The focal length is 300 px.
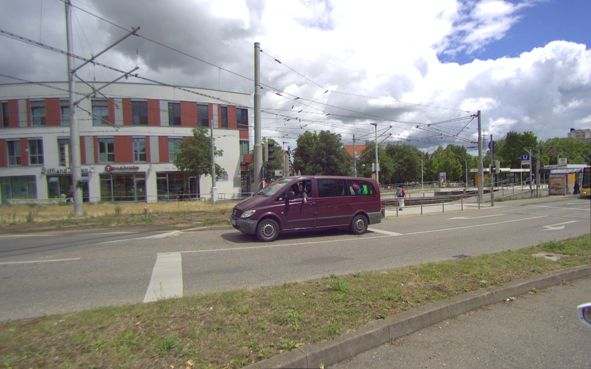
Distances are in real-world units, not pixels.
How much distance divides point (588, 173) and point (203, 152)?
37150 millimetres

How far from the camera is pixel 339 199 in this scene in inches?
376

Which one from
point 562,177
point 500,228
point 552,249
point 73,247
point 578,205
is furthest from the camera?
point 562,177

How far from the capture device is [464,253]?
6.99 m

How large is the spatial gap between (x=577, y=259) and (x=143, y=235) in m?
10.8

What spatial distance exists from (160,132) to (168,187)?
6.14m

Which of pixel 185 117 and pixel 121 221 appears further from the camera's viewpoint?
pixel 185 117

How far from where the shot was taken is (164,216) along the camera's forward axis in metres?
15.3

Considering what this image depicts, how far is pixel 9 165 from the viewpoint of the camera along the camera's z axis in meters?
32.6

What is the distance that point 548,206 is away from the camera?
63.4ft

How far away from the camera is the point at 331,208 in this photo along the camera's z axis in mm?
9387

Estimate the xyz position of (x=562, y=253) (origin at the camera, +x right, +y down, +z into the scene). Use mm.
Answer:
(5661, 1383, 6485)

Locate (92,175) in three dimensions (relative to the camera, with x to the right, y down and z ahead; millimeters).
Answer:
(-22283, -1201, 32908)

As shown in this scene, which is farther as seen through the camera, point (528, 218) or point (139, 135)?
point (139, 135)

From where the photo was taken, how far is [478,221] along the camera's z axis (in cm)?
1288

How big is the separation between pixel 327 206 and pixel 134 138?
31.6 metres

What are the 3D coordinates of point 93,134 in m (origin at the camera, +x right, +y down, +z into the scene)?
(-22.12, -5.45, 32.88)

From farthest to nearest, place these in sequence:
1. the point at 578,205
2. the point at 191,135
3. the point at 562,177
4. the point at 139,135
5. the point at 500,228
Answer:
1. the point at 562,177
2. the point at 139,135
3. the point at 191,135
4. the point at 578,205
5. the point at 500,228

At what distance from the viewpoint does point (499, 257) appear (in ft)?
19.5

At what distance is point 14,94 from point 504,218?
4506 cm

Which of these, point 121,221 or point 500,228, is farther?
point 121,221

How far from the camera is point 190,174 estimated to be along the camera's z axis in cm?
3602

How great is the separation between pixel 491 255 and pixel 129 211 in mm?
16175
